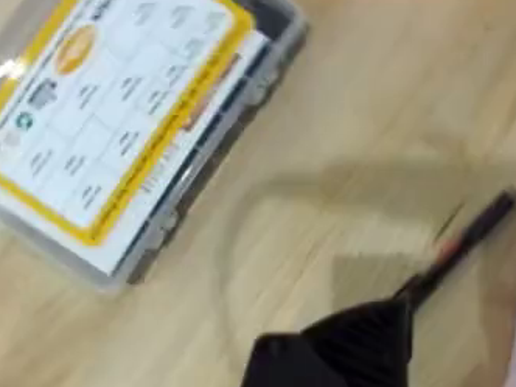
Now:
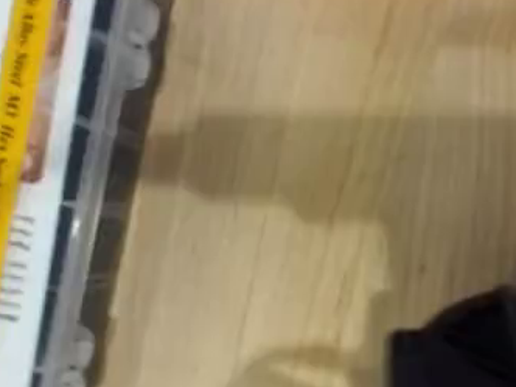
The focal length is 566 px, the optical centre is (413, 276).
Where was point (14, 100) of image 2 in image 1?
[194, 91]
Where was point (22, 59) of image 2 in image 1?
[207, 74]
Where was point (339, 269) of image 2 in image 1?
[316, 236]
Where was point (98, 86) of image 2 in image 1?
[235, 99]
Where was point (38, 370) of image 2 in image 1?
[148, 220]
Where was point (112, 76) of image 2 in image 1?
[243, 96]
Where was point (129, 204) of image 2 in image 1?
[223, 158]
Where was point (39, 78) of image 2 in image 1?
[210, 85]
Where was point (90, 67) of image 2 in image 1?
[236, 89]
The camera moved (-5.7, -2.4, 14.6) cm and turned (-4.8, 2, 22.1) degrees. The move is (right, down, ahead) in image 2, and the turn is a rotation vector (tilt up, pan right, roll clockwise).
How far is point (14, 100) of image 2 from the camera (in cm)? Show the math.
Same point in image 1: (194, 91)
Lens distortion: small
Corrected for the turn = (194, 91) rotated by (4.8, -2, -22.1) degrees = (100, 140)
Shift in x = 100 - 14 = 86 px
Pixels from centre = 100 - 413 = -313 px
Depth = (focal length * move right - pixels from centre * move ahead) / shift = (566 * (-5.7) - (-313) * 14.6) / 86 = (-3226.2 - (-4569.8)) / 86 = 1343.6 / 86 = 15.6 cm
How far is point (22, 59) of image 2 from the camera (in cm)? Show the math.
Same point in image 1: (207, 74)
Lens distortion: small
Corrected for the turn = (207, 74) rotated by (4.8, -2, -22.1) degrees = (105, 118)
Shift in x = 105 - 22 = 83 px
Pixels from centre = 105 - 413 = -308 px
Depth = (focal length * move right - pixels from centre * move ahead) / shift = (566 * (-5.7) - (-308) * 14.6) / 83 = (-3226.2 - (-4496.8)) / 83 = 1270.6 / 83 = 15.3 cm
